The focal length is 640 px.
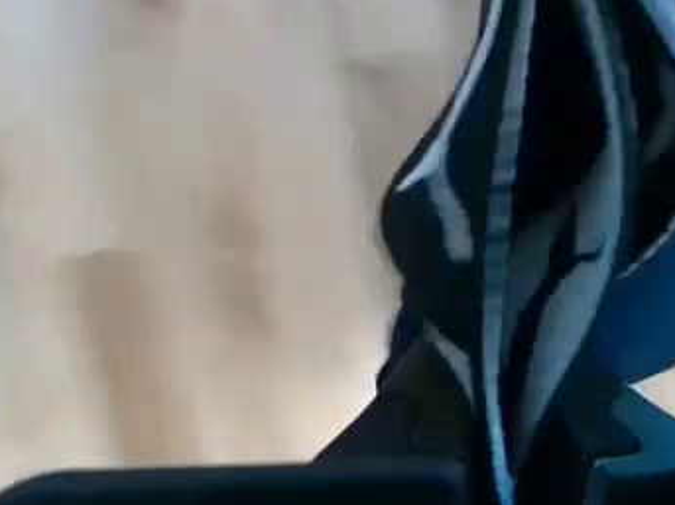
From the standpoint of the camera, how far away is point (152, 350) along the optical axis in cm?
26.4

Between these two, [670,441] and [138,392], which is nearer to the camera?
[670,441]

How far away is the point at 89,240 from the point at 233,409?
0.293ft

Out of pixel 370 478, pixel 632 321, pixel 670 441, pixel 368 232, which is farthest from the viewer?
pixel 368 232

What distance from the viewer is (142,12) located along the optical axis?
0.253m

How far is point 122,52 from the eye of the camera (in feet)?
0.847

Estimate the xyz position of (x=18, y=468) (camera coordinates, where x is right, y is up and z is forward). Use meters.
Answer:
(-0.133, -0.091, 0.296)

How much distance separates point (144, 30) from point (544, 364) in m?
0.225

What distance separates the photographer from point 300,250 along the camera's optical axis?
9.30 inches

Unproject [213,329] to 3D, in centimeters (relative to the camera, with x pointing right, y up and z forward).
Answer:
(-4.6, -2.9, 25.3)

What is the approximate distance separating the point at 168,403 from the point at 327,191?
10.7 centimetres

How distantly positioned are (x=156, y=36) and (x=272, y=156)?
2.64 inches

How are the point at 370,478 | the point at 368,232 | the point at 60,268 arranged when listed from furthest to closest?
the point at 60,268 → the point at 368,232 → the point at 370,478

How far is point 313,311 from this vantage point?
9.29 inches

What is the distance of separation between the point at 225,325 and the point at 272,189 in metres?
0.055

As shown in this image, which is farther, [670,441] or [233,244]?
[233,244]

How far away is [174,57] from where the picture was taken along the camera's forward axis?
0.819ft

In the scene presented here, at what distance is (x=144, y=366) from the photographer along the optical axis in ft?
0.873

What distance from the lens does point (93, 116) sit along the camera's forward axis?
0.266 meters

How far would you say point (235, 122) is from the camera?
0.794 ft

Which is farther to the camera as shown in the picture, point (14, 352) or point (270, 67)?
point (14, 352)

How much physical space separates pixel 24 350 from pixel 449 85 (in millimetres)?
208

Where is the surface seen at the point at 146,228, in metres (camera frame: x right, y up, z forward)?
(-0.072, 0.010, 0.260)
